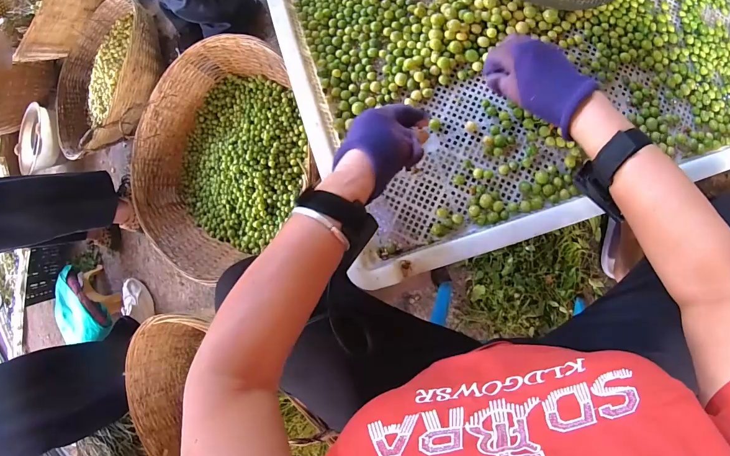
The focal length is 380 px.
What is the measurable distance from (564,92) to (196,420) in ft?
1.332

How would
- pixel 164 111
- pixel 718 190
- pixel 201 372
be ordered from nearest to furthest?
pixel 201 372, pixel 718 190, pixel 164 111

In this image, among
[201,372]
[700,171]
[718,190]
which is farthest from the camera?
[718,190]

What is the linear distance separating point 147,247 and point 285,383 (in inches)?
35.65

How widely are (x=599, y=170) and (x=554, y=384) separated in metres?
0.195

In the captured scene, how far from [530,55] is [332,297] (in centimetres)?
33.2

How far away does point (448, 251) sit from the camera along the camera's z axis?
17.16 inches

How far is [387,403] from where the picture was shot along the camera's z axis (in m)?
0.253

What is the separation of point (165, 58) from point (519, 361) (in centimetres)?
133.2

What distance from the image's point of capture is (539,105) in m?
0.321

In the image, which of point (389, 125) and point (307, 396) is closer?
point (389, 125)

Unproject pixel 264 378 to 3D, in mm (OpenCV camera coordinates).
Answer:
(-87, 126, 297)

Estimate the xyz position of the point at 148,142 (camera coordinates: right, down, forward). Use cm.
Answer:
(-57.7, -23.3, 87.9)

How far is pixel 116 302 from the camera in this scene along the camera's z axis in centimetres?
112.7

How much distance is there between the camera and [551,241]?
707 millimetres

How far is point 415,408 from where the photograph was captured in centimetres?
23.4

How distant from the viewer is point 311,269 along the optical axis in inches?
13.17

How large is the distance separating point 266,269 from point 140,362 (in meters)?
0.626

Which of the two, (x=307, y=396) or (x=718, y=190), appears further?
(x=718, y=190)

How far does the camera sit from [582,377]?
0.686 feet

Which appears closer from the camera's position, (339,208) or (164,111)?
(339,208)

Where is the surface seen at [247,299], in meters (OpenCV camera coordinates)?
(-0.097, 0.057, 0.300)

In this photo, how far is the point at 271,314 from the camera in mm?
306
